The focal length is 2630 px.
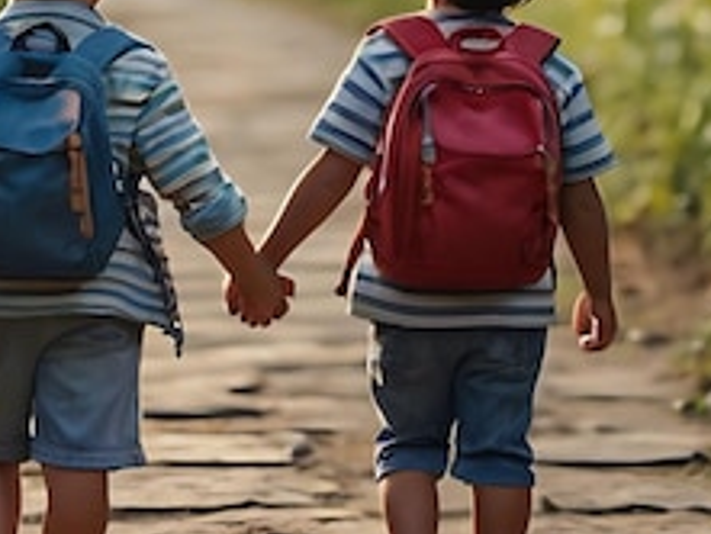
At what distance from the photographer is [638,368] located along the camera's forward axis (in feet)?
23.3

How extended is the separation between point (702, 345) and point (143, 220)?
3.20 meters

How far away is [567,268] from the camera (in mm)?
8480

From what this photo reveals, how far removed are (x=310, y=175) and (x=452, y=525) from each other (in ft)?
4.35

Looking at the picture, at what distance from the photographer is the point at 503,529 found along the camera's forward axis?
14.1 ft

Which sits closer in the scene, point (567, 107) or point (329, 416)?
point (567, 107)

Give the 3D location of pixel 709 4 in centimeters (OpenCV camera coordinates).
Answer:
(151, -112, 1134)

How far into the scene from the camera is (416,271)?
4209mm

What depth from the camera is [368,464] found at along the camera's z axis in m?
5.92

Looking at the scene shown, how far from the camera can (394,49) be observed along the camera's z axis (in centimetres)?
426

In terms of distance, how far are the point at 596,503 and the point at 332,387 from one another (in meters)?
1.37

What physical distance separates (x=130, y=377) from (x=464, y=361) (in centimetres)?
56

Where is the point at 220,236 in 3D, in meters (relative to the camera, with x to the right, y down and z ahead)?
(-0.21, -0.05, 4.16)

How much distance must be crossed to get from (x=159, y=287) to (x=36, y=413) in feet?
0.93

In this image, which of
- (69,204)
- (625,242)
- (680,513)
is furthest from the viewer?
(625,242)

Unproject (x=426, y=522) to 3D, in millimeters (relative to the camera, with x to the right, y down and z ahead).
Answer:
(116, 421, 4339)

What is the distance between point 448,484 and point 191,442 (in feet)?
2.24

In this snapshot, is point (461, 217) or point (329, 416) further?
point (329, 416)

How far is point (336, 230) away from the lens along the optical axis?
942 cm

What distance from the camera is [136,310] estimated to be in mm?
4147

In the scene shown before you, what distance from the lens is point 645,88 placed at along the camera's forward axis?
419 inches

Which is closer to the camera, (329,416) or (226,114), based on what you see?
(329,416)

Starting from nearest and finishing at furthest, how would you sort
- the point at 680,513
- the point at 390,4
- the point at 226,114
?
the point at 680,513
the point at 226,114
the point at 390,4
